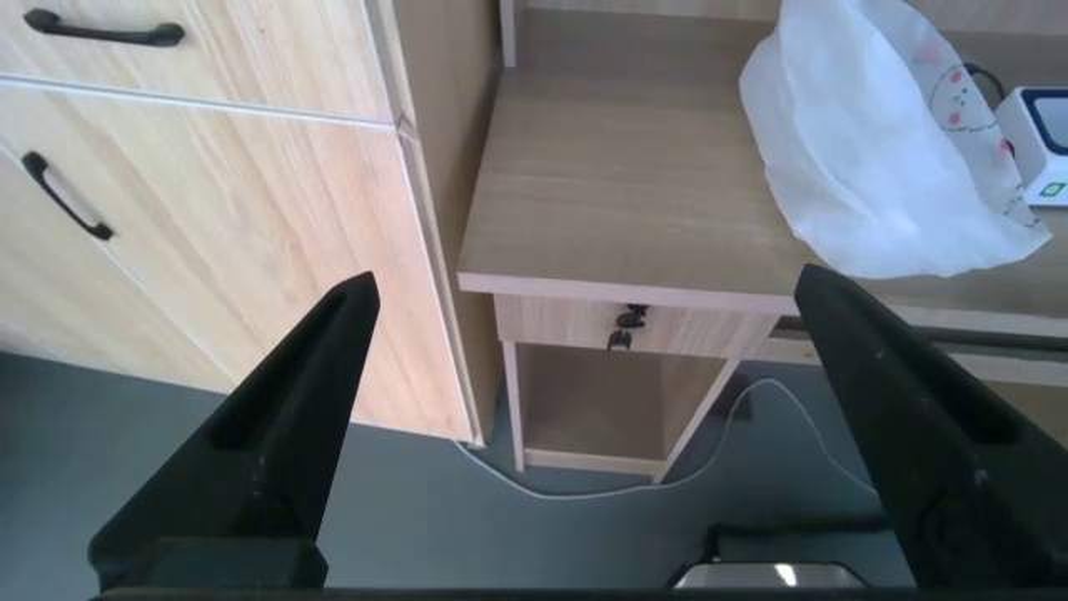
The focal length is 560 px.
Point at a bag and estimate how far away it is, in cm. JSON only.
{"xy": [868, 136], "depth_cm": 46.0}
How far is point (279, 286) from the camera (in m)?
0.684
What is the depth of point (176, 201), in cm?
57.5
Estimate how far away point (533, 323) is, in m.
0.574
